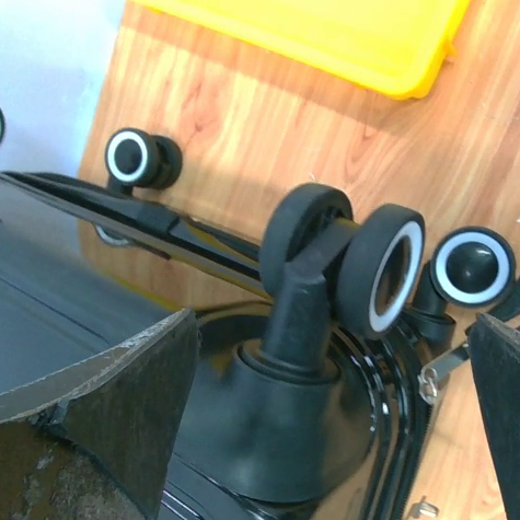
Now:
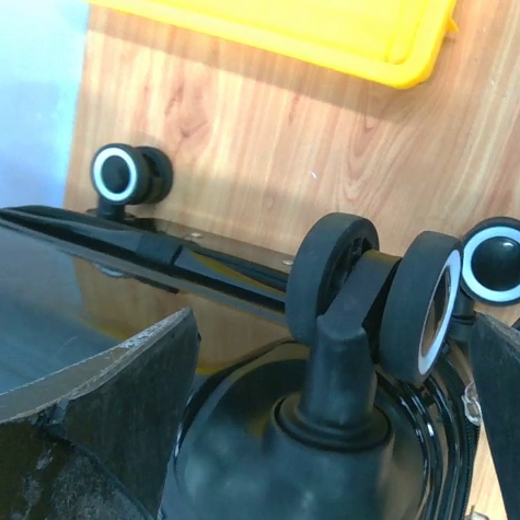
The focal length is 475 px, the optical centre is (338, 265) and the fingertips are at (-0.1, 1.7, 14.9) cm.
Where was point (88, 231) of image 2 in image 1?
[94, 198]
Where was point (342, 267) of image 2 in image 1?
[314, 229]
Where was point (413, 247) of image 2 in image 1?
[375, 213]
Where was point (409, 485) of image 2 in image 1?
[355, 439]
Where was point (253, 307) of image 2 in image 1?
[236, 274]
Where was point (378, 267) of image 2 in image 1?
[344, 230]
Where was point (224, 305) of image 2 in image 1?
[212, 275]
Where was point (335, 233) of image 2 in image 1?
[309, 196]
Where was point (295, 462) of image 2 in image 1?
[249, 388]
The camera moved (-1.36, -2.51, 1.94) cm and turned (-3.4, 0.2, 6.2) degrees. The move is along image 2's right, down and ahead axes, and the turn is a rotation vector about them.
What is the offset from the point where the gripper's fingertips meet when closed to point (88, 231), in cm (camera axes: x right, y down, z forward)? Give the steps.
Same point in image 1: (94, 198)
Lens distortion: small
Corrected for the turn = (94, 198) rotated by (3.4, -0.2, -6.2) degrees = (82, 196)
Parallax in y = 196 - 231 = -35 px
Pixels from centre = 196 - 265 = -69 px
Depth = (focal length · move down - pixels from centre · move ahead) / parallax = (475 · (-2.51) - (-69) · 1.94) / (-35) = (-1192.25 - (-133.86)) / (-35) = -1058.39 / (-35) = 30.2 cm
Right of the camera ≈ -16.0 cm
Down from the camera ≈ -2.2 cm
From the fingertips = (right, down, depth) - fingertips = (-16.0, -2.2, 30.2) - (-0.1, 1.7, 14.9) = (-15.9, -3.9, 15.3) cm
Between the fingers? no
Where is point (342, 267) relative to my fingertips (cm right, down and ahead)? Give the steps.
Same point in image 1: (314, 229)
Lens distortion: small
Corrected for the turn = (314, 229) rotated by (3.4, -0.2, -6.2) degrees = (307, 203)
Parallax in y = 203 - 267 = -64 px
Pixels from centre = 203 - 265 = -62 px
Depth = (focal length · move down - pixels from centre · move ahead) / parallax = (475 · (-2.51) - (-62) · 1.94) / (-64) = (-1192.25 - (-120.28)) / (-64) = -1071.97 / (-64) = 16.7 cm
Right of the camera = (x - centre x) · depth / focal length = (342 - 338) · 16.7 / 475 = 0.1 cm
Down from the camera = (y - centre y) · depth / focal length = (267 - 265) · 16.7 / 475 = 0.1 cm
From the fingertips = (right, down, depth) - fingertips = (0.1, 0.1, 16.7) - (-0.1, 1.7, 14.9) = (0.2, -1.6, 1.8) cm
Between the fingers? no
